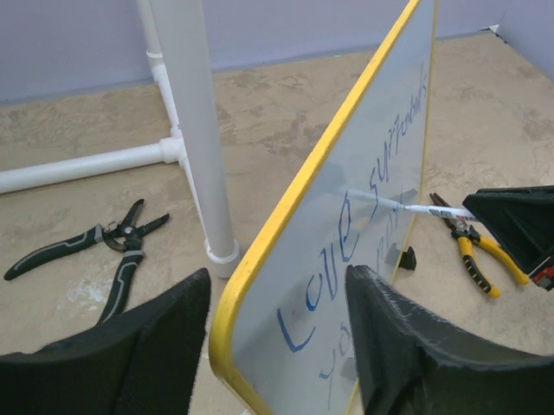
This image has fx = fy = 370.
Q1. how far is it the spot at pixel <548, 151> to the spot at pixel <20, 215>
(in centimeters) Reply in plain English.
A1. Around 77.9 cm.

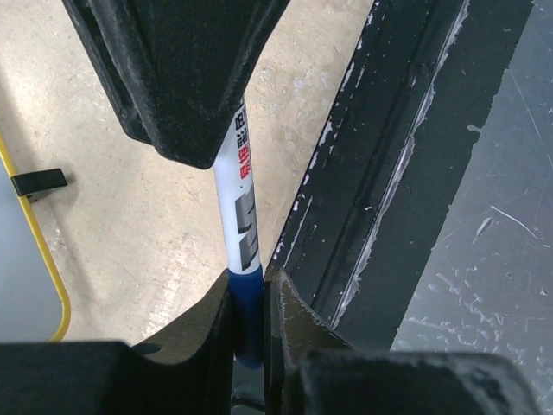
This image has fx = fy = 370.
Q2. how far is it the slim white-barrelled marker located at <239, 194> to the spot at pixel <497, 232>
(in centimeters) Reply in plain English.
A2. Around 25.8 cm.

